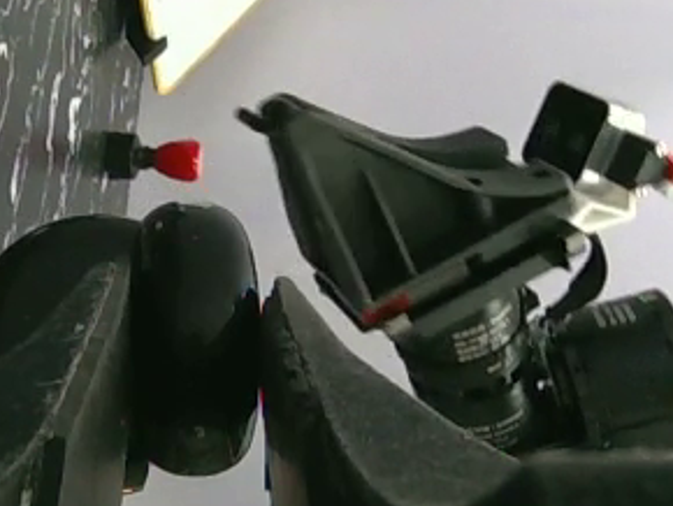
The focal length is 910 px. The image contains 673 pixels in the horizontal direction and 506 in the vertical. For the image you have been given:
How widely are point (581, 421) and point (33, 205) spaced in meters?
0.324

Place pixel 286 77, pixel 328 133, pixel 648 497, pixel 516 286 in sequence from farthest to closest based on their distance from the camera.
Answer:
pixel 286 77 > pixel 516 286 > pixel 328 133 > pixel 648 497

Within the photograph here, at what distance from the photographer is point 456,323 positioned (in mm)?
388

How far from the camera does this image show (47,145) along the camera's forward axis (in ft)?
1.809

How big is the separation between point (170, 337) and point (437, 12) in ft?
2.844

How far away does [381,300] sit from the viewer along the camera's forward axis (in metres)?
0.360

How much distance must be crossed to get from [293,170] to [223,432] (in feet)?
0.687

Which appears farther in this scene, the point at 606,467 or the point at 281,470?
the point at 281,470

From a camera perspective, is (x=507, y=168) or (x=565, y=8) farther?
(x=565, y=8)

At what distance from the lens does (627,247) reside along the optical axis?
2.949 ft

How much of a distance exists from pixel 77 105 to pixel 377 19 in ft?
1.368

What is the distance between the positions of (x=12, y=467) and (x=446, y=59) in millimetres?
905

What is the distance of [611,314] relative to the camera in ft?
1.431

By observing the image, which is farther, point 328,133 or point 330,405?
point 328,133

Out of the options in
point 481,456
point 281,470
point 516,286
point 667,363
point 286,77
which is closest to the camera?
point 481,456

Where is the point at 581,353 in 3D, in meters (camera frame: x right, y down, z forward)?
(0.107, 0.044, 0.427)

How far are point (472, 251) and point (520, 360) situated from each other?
0.250ft

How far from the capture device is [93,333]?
4.34 inches

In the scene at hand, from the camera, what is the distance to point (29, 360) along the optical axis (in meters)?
0.100

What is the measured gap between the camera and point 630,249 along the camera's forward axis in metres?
0.898

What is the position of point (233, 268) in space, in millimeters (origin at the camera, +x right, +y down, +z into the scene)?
(-16, 2, 142)

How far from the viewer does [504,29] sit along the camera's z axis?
948 millimetres

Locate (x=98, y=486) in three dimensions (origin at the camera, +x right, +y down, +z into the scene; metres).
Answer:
(-0.027, 0.026, 0.101)
